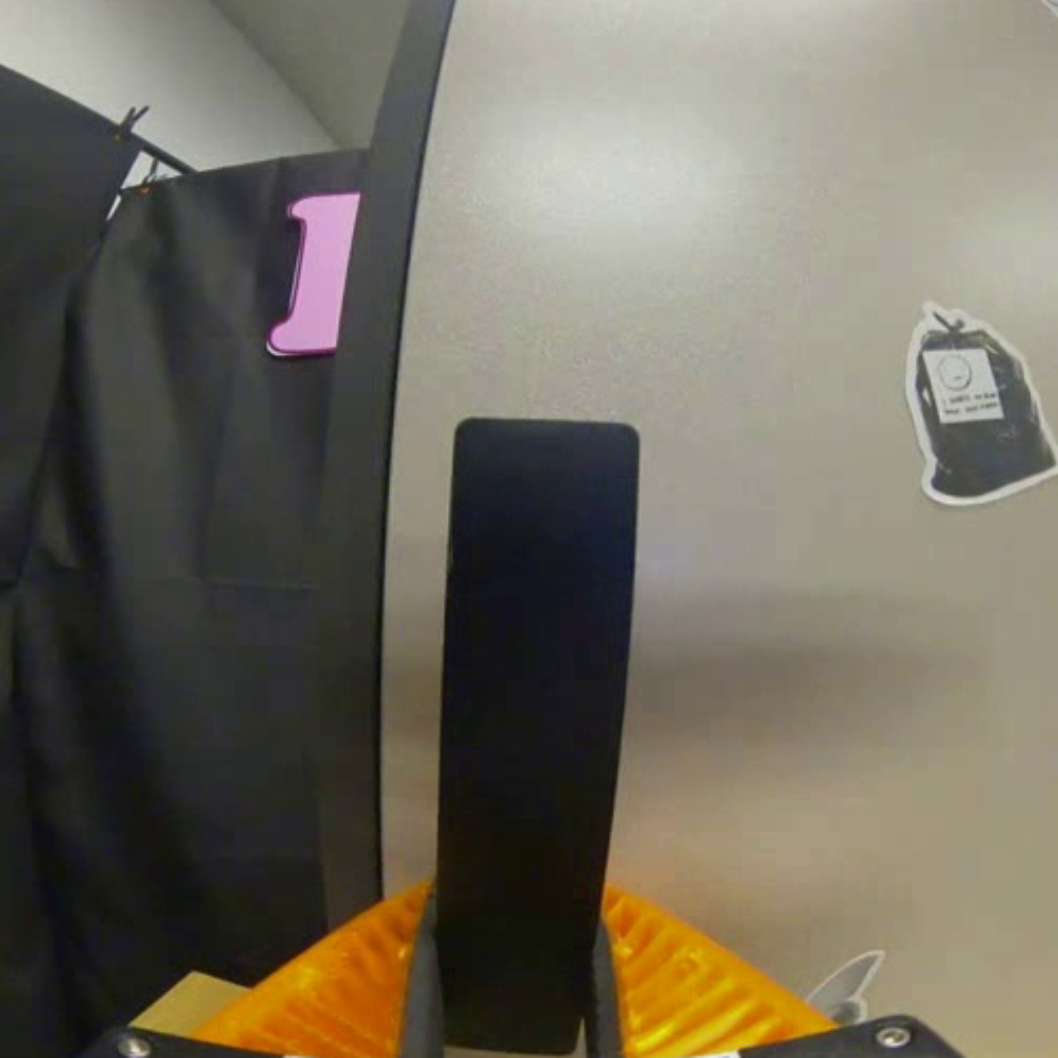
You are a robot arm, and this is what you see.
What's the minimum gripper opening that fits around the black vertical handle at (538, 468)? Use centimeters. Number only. 2.9
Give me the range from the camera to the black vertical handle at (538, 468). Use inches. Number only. 4.3
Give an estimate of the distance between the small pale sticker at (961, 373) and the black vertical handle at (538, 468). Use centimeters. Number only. 11.5
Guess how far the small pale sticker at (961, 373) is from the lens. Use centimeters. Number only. 13.7
